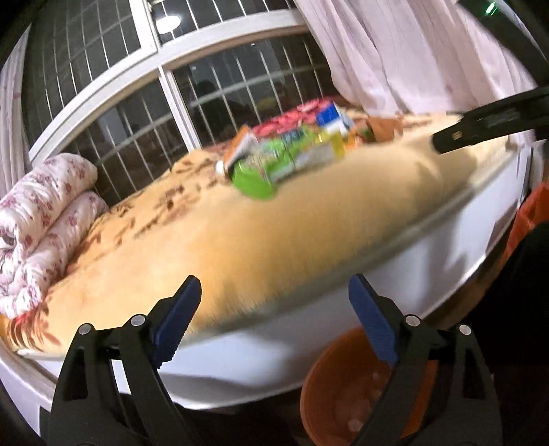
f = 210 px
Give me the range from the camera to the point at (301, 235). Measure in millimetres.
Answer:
162 millimetres
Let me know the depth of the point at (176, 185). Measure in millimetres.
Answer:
511 millimetres
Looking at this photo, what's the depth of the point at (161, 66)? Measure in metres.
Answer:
0.50 metres
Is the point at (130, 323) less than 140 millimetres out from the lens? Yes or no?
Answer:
yes
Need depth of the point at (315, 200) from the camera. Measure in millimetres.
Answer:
181 millimetres
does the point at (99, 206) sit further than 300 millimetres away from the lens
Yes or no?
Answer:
yes
